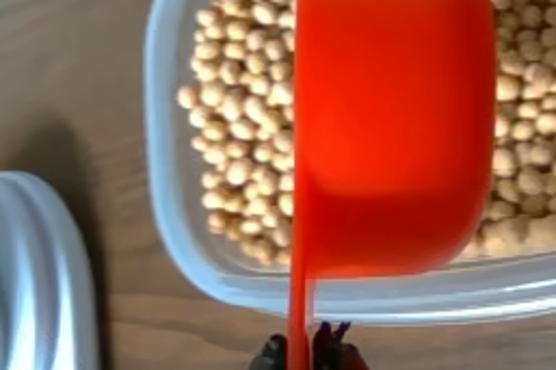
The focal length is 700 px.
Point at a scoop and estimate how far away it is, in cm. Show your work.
Pixel: (396, 29)
Edge pixels: (295, 154), (489, 159)
Size in the image = sqrt((489 - 295)**2 + (159 - 154)**2) = 194 px
Actual size ~ 2.9 cm
Depth = focal length * actual size / size in the image = 700 * 2.9 / 194 = 10.5 cm
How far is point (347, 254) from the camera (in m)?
0.10
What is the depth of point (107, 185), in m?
0.36
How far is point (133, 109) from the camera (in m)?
0.35
